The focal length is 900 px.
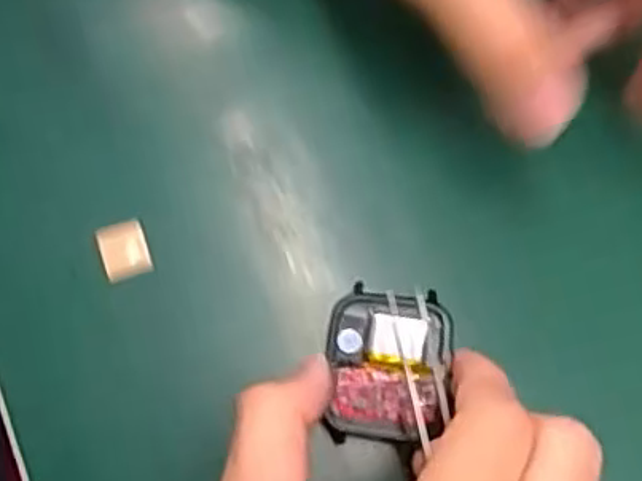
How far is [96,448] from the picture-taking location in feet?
1.01

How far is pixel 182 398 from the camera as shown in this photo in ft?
1.06

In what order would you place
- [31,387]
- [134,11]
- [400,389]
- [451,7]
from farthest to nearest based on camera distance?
1. [134,11]
2. [31,387]
3. [400,389]
4. [451,7]

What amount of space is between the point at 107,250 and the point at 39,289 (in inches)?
1.18

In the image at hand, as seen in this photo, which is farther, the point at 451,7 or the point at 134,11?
the point at 134,11

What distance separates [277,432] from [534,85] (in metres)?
0.12

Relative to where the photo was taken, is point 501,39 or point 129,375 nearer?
point 501,39

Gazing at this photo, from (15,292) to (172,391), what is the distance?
0.07 meters

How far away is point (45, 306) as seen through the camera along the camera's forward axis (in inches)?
12.33

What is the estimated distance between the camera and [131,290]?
327 mm

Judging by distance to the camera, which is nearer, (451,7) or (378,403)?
(451,7)

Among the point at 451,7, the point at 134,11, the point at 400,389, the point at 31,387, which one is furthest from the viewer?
the point at 134,11

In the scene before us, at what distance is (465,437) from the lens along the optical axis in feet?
0.74

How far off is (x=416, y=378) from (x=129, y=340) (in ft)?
0.35

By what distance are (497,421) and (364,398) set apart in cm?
6.0

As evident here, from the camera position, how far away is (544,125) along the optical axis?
26.8cm

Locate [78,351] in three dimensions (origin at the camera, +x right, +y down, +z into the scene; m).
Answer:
(-0.085, 0.039, 0.315)

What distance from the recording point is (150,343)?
1.062 ft

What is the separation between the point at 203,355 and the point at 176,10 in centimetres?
14.0

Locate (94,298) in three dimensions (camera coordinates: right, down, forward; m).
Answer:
(-0.081, 0.021, 0.320)

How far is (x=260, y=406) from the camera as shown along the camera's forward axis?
25.6 cm

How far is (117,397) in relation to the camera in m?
0.32

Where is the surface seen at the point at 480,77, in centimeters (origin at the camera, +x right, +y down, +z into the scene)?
(4.6, -4.7, 26.2)
